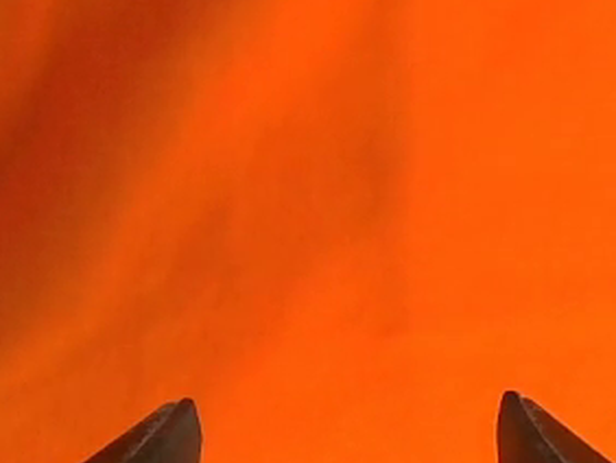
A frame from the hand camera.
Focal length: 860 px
3D dist point <250, 319> to the orange cloth near <407, 119>	0.064 meters
camera proximity point <313, 426> vs point <84, 53>	point <84, 53>
distance between point <601, 92> and point <492, 147>	0.039 meters
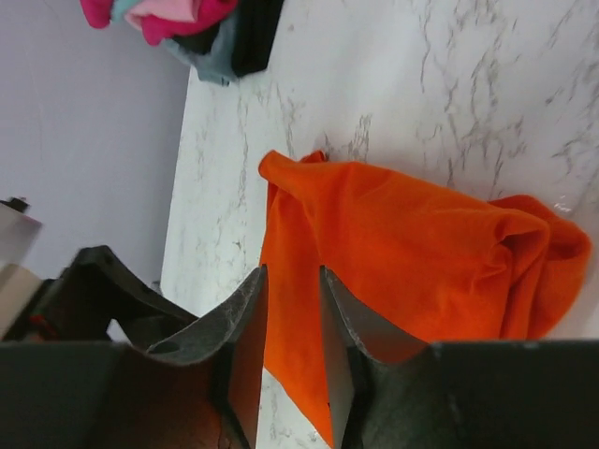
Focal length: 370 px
3D dist point <297, 99> to the orange-red t-shirt near <402, 253>	0.209 meters
camera proximity point <492, 279> vs the orange-red t-shirt near <402, 253>	point <492, 279>
distance between point <437, 125> and point <272, 282>	0.176 meters
